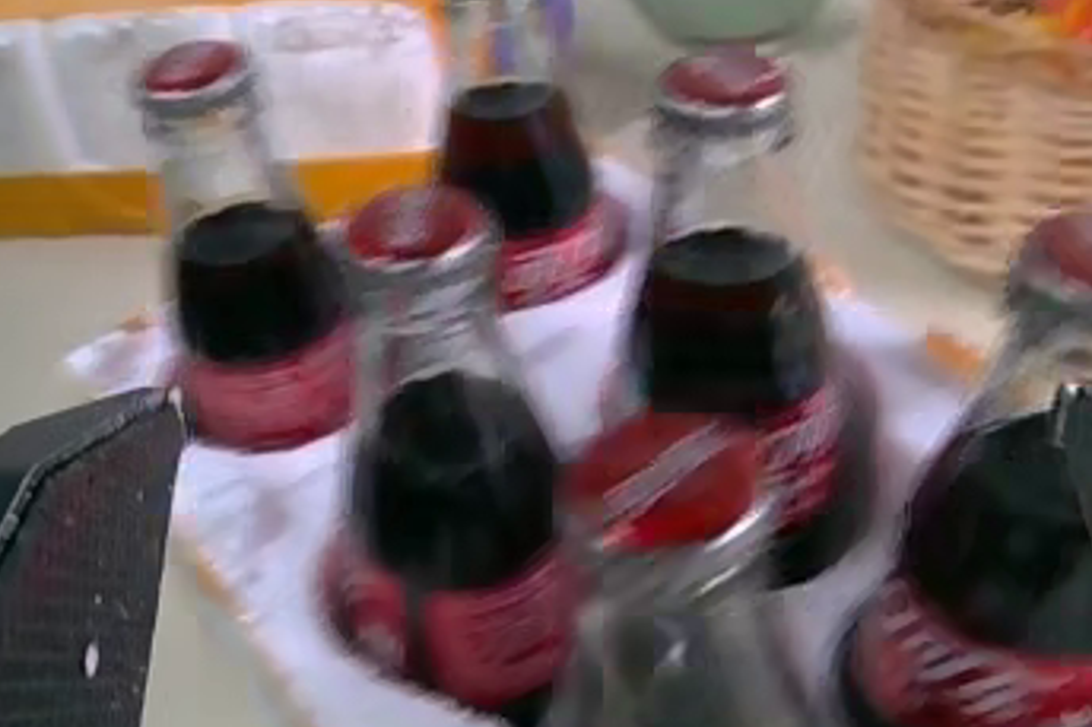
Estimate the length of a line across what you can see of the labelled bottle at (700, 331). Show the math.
Actual size ≈ 4.4 cm
Edge pixels: (623, 352), (819, 300)
Apparent size = √((819 − 623)² + (352 − 300)²) = 203 px
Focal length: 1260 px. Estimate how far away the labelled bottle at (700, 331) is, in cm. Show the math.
Depth = focal length × actual size / apparent size = 1260 × 4.4 / 203 = 27.3 cm
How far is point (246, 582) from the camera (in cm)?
27.6
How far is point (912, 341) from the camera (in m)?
0.298
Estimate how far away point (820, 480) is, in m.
0.281
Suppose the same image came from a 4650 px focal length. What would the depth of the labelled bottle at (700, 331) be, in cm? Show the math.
Depth = focal length × actual size / apparent size = 4650 × 4.4 / 203 = 100.8 cm
